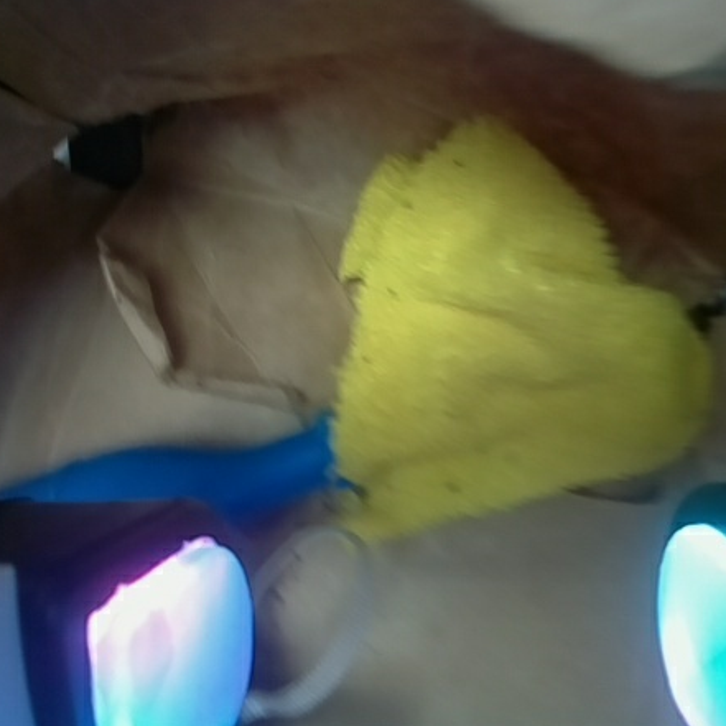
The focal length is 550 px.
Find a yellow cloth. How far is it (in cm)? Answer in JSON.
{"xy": [502, 348], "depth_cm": 10.2}
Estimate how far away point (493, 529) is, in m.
0.128
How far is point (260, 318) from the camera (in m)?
0.131
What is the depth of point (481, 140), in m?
0.103
